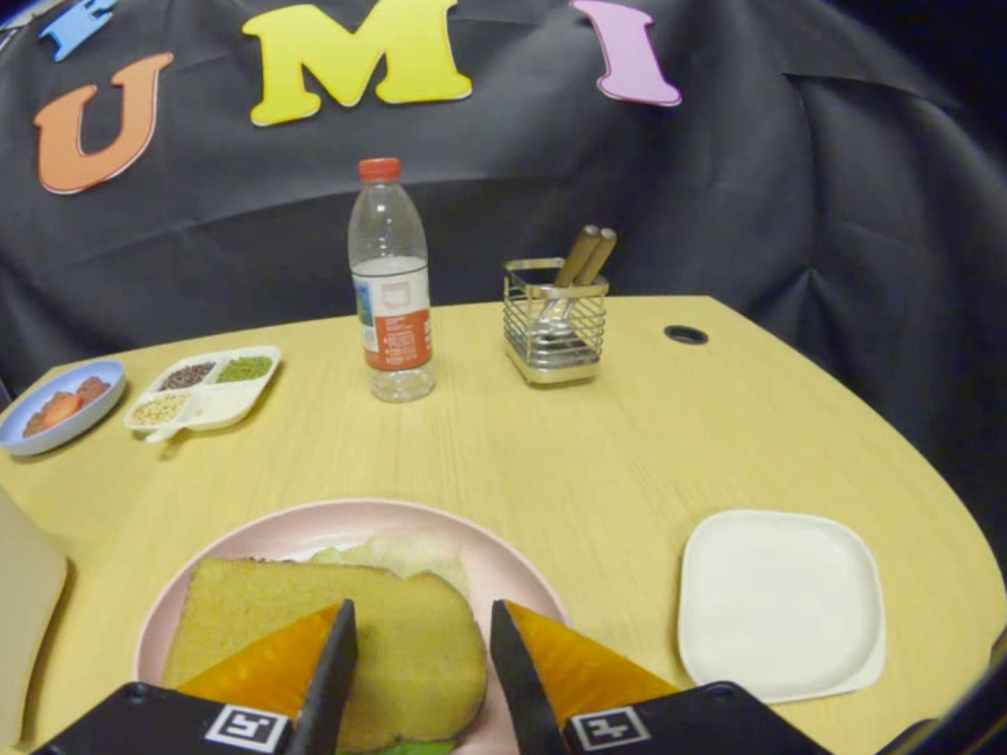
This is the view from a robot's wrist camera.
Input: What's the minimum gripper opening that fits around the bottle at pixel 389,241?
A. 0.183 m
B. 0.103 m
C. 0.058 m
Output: C
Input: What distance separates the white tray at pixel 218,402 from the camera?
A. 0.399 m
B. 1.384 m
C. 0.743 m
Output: A
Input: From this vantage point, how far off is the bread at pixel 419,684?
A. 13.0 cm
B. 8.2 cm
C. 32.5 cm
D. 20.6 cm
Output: A
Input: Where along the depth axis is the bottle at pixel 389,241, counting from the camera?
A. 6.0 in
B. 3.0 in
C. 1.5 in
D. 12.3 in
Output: D
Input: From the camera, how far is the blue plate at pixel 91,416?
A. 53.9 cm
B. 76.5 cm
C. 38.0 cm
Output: C
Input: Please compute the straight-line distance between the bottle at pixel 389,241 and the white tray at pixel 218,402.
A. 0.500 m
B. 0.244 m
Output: B
